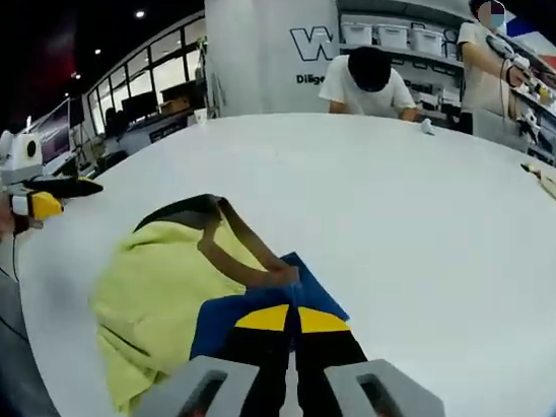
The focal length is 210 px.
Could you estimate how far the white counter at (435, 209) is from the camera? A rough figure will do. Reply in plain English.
I'd say 264 millimeters.
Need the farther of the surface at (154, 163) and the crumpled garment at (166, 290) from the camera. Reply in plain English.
I think the surface at (154, 163).
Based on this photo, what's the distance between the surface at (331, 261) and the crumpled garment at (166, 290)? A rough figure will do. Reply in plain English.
It's about 170 millimeters.
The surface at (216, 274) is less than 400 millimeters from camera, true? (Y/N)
Y
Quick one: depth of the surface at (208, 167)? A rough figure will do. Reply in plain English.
483 millimeters.
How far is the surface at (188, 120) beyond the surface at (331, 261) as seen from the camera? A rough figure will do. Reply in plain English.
Just about 2092 millimeters.
